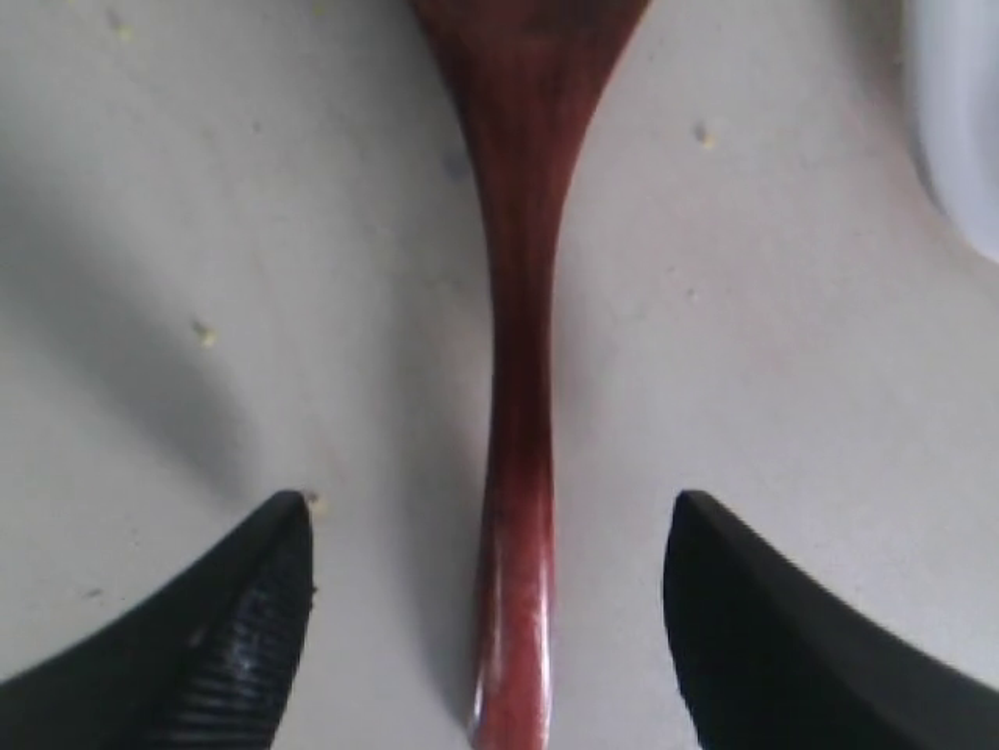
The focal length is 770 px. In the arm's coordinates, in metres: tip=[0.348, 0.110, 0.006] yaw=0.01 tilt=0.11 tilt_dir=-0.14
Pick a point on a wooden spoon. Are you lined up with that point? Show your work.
Wooden spoon: pixel (525, 63)
Going straight down, the gripper lands at: (485, 509)
Offset right in the image ≈ 0.005 m
Offset up in the image ≈ 0.070 m
Image right, in the arm's axes = (cos(yaw), sin(yaw)) = (cos(0.01), sin(0.01)) = (1.000, 0.010)
Image up, in the arm's axes = (-sin(yaw), cos(yaw)) = (-0.010, 1.000)
Move = offset right × image right + offset up × image up = 0.005 × (1.000, 0.010) + 0.070 × (-0.010, 1.000) = (0.004, 0.070) m
Goal = tip + move = (0.348, 0.110) + (0.004, 0.070) = (0.352, 0.180) m
Length of the move = √(0.004² + 0.070²) = 0.070 m
Lined up (within 0.02 m)? 0.070 ≥ 0.02, so no
